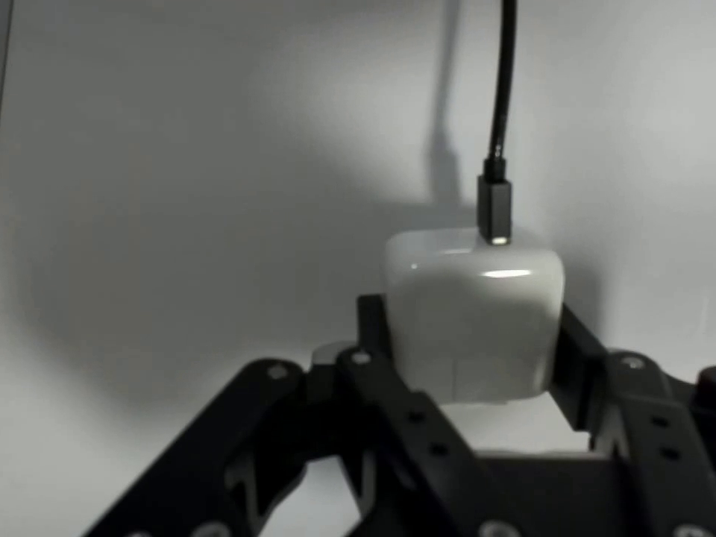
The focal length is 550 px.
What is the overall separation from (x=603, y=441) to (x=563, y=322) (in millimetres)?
39

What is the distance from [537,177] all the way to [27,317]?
21.3 centimetres

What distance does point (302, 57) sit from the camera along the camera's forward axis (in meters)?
0.18

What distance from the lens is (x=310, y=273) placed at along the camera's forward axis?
193 mm

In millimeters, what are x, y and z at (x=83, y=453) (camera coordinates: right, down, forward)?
(-120, 82, 243)

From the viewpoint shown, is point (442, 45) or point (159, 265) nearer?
point (442, 45)

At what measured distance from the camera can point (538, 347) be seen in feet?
0.48

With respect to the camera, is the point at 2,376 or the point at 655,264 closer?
the point at 655,264

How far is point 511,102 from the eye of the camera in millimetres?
162

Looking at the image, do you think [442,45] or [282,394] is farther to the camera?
[442,45]

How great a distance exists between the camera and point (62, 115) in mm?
209

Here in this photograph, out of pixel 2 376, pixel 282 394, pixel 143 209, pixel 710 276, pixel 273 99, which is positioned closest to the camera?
pixel 282 394

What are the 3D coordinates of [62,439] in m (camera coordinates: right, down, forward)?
(-0.131, 0.076, 0.245)

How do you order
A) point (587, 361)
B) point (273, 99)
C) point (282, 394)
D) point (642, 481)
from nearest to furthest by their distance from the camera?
point (642, 481) → point (282, 394) → point (587, 361) → point (273, 99)

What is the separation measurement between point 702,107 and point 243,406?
147 millimetres

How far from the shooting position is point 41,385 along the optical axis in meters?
0.24

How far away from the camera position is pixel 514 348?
0.484 feet

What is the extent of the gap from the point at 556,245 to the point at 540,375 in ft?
0.14

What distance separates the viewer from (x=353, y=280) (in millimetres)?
189

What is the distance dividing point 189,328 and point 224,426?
0.396 ft

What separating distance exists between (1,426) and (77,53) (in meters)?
0.17

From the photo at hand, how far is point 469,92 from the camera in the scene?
0.539 feet

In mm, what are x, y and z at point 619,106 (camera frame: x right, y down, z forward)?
(74, -46, 154)
